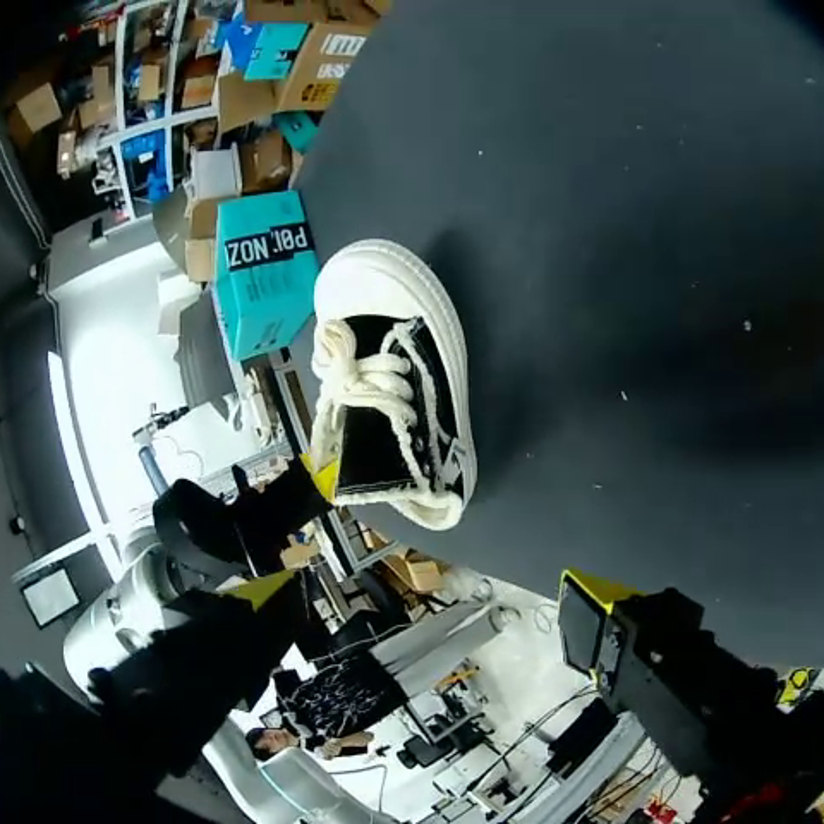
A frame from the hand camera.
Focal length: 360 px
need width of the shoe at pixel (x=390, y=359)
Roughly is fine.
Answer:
10cm wide.
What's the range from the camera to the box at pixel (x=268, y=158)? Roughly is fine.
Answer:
128cm.
